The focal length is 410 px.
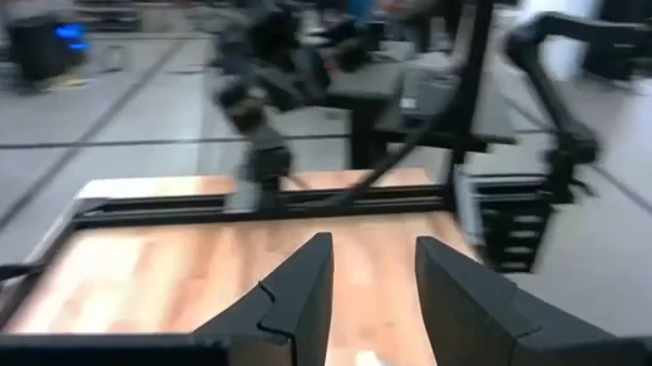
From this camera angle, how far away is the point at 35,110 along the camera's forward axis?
3377mm

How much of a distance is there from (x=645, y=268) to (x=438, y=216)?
1.63 metres

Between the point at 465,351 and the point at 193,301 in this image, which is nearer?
the point at 465,351

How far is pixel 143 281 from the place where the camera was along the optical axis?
66.0 cm

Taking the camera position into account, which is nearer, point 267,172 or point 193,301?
point 193,301

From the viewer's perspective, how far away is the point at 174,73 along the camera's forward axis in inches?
162.68

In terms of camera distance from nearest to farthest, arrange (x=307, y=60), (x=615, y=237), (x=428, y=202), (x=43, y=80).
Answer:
(x=307, y=60)
(x=428, y=202)
(x=615, y=237)
(x=43, y=80)

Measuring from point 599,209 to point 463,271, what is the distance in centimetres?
260.0

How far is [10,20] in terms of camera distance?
11.225 ft

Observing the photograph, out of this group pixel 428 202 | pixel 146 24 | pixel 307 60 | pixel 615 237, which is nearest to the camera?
pixel 307 60

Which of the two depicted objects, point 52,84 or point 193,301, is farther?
point 52,84

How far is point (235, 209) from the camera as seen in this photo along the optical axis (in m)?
0.79

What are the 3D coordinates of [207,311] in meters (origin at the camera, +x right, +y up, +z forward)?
(-0.175, -0.191, 0.606)

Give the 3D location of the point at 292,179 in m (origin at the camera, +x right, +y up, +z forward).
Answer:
(-0.072, 0.007, 0.888)

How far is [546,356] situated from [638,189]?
2.98 meters

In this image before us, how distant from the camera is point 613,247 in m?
1.94

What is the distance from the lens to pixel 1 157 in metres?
2.80

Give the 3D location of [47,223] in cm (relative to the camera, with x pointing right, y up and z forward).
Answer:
(-149.2, -21.8, 219.4)

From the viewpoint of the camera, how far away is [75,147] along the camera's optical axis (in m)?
2.92

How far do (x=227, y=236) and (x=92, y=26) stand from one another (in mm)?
4414

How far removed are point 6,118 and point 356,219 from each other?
3.65 m

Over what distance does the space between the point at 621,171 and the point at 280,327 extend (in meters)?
3.16

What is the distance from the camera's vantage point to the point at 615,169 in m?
2.58
